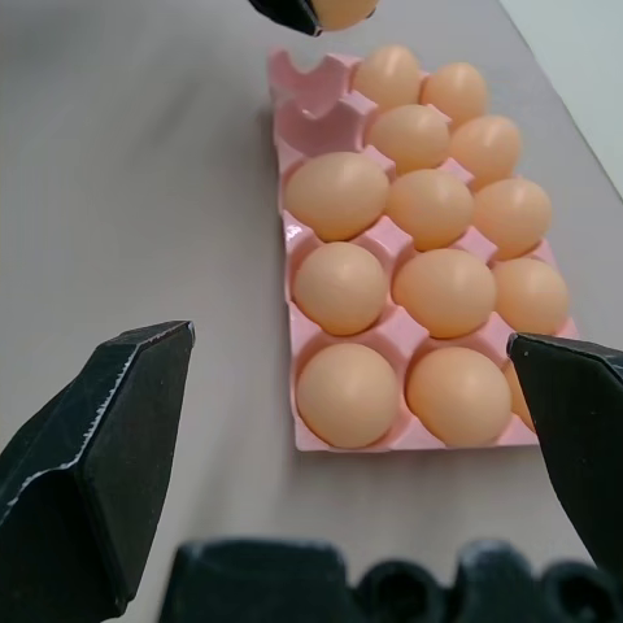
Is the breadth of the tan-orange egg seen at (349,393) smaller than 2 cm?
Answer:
nope
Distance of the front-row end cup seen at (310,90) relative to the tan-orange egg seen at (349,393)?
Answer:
19.8 cm
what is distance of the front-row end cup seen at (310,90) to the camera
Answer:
30.0 cm
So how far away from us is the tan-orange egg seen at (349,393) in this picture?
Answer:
18.2 cm
